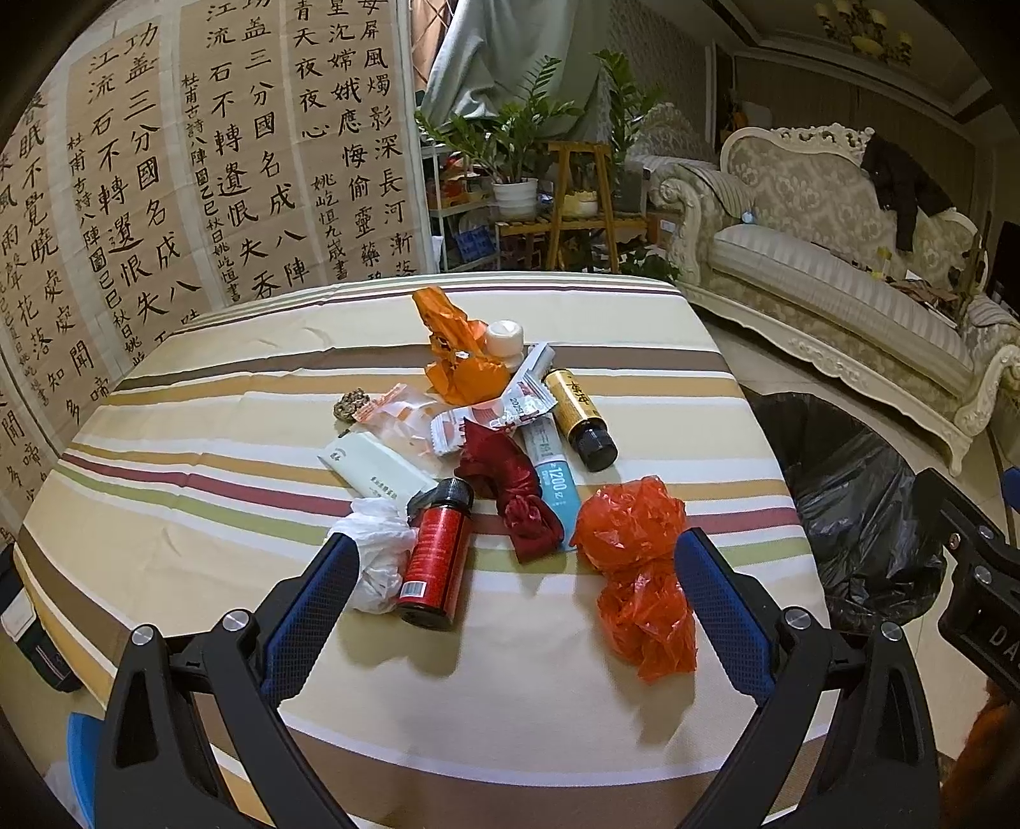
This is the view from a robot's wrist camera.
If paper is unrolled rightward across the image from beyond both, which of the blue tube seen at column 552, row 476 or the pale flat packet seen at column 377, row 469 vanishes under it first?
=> the pale flat packet
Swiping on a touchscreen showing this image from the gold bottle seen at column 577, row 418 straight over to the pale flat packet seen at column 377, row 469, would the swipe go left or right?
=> left
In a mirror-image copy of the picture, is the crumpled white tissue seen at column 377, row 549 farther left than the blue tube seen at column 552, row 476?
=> no
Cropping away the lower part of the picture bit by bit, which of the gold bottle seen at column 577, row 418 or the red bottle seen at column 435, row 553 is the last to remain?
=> the gold bottle
